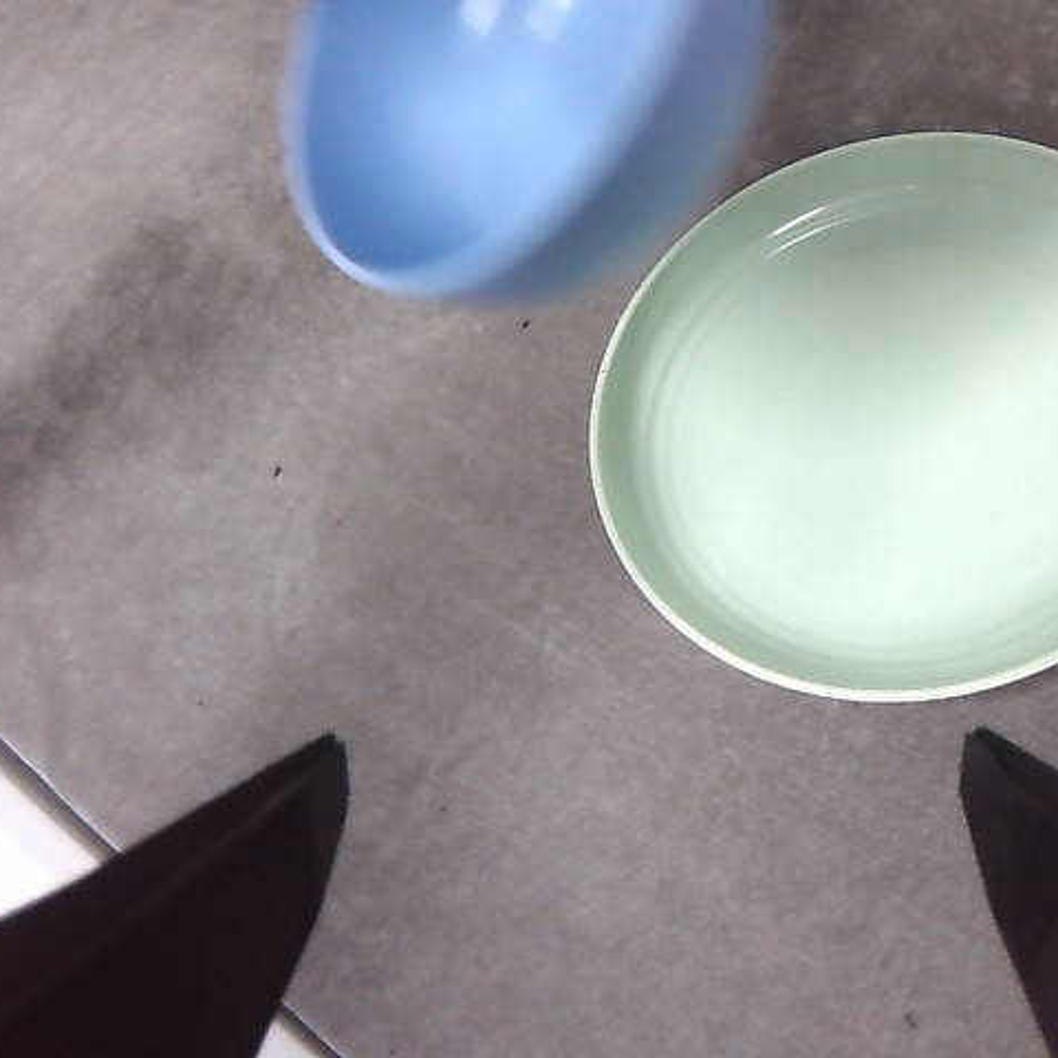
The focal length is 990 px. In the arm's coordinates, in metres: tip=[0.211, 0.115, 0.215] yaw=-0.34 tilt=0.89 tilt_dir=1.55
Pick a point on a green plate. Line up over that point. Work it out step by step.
Green plate: at (918, 397)
Going straight down, the gripper lands at: (888, 912)
Error right in the image ≈ 0.027 m
Error up in the image ≈ 0.161 m
Image right, in the arm's axes = (cos(yaw), sin(yaw)) = (cos(-0.34), sin(-0.34)) = (0.943, -0.333)
Image up, in the arm's axes = (-sin(yaw), cos(yaw)) = (0.333, 0.943)
Move = error right × image right + error up × image up = 0.027 × (0.943, -0.333) + 0.161 × (0.333, 0.943) = (0.079, 0.143) m
Goal = tip + move = (0.211, 0.115) + (0.079, 0.143) = (0.290, 0.258) m
Length of the move = √(0.079² + 0.143²) = 0.163 m
Lined up to begin with (within 0.02 m)? 0.163 ≥ 0.02, so no
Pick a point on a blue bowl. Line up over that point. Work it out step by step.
Blue bowl: at (488, 148)
Going straight down, the gripper lands at: (888, 912)
Error right in the image ≈ -0.088 m
Error up in the image ≈ 0.216 m
Image right, in the arm's axes = (cos(yaw), sin(yaw)) = (cos(-0.34), sin(-0.34)) = (0.943, -0.333)
Image up, in the arm's axes = (-sin(yaw), cos(yaw)) = (0.333, 0.943)
Move = error right × image right + error up × image up = -0.088 × (0.943, -0.333) + 0.216 × (0.333, 0.943) = (-0.011, 0.233) m
Goal = tip + move = (0.211, 0.115) + (-0.011, 0.233) = (0.200, 0.348) m
Length of the move = √((-0.011)² + 0.233²) = 0.233 m
Lined up to begin with (within 0.02 m)? 0.233 ≥ 0.02, so no
